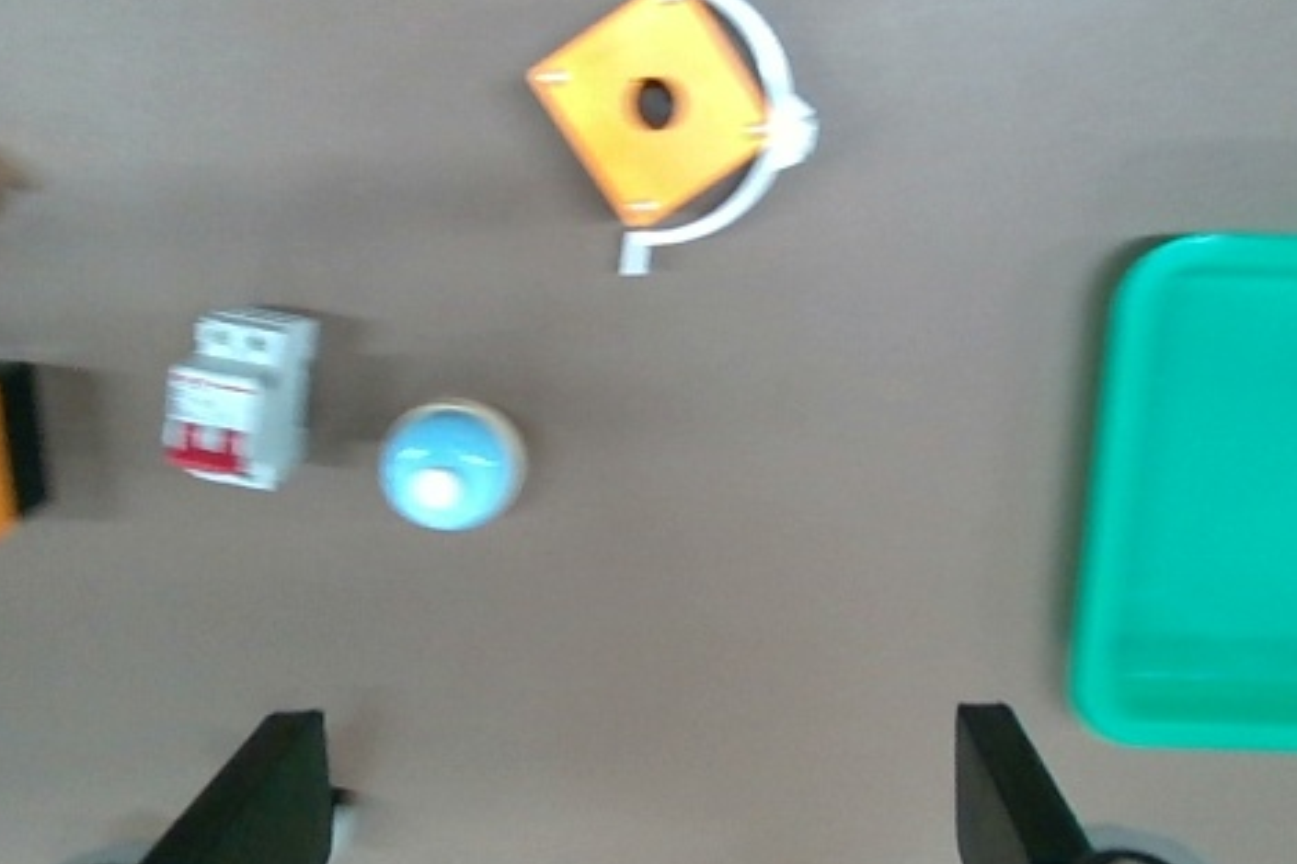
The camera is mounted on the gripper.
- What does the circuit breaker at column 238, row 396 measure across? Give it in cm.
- 6.6 cm
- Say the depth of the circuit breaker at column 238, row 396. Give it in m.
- 0.474 m
